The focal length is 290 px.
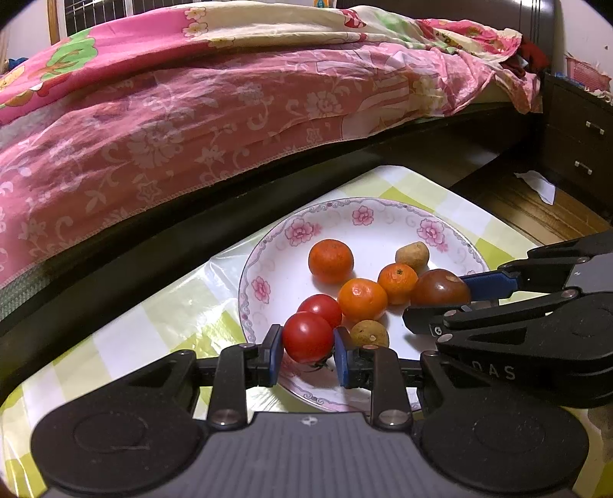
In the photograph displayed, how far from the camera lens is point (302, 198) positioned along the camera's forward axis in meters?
0.29

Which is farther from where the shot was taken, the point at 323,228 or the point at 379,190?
the point at 379,190

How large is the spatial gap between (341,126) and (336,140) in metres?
0.02

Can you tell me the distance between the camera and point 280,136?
0.801 ft

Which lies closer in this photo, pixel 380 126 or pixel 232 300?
pixel 232 300

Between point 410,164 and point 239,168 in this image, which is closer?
point 239,168

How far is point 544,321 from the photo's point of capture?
0.07 meters

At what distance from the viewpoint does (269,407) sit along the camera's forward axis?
0.540 ft

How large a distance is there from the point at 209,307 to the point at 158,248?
0.218 feet

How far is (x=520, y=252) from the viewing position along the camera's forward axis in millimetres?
232

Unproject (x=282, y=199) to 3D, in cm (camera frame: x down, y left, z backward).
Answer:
(-6.4, 2.5, -27.0)

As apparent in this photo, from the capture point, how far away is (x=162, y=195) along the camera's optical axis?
0.20m

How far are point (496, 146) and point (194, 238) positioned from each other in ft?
2.62

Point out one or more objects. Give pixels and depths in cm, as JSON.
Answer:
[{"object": "red tomato", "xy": [307, 336], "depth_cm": 13.6}]

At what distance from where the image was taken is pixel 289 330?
14.0cm

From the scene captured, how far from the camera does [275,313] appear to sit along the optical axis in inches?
7.77

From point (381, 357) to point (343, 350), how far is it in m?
0.02

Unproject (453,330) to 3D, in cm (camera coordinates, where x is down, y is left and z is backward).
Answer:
(3.1, -6.9, -12.2)
